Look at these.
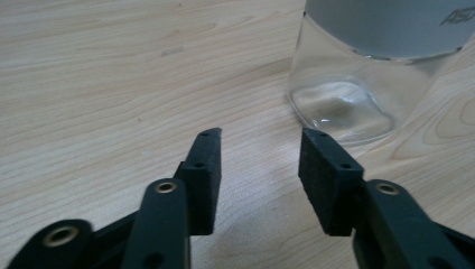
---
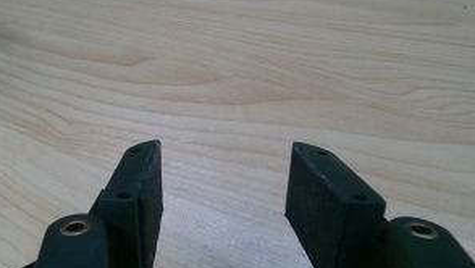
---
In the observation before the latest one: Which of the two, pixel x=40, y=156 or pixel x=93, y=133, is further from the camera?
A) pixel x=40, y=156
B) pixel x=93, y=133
B
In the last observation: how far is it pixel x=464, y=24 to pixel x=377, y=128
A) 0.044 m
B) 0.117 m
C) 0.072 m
B
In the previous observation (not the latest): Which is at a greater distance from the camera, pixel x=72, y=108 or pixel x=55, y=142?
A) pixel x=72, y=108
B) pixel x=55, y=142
A
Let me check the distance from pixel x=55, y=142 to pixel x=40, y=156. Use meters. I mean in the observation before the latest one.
0.017 m
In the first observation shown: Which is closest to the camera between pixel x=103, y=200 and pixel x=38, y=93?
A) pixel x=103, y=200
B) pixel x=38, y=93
A
